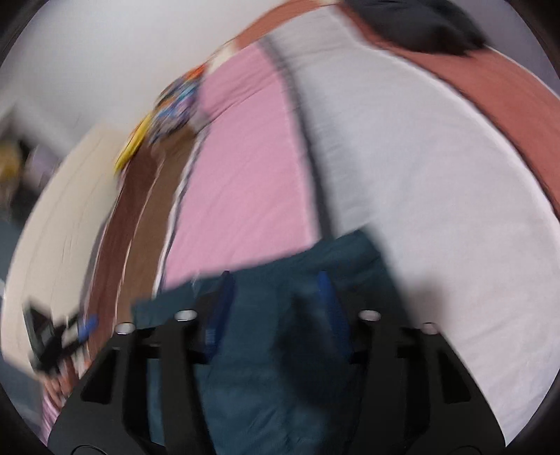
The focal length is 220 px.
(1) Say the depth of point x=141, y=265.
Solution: 498 mm
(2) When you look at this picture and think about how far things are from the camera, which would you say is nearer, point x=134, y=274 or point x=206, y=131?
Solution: Point x=134, y=274
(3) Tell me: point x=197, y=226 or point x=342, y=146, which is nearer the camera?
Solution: Point x=342, y=146
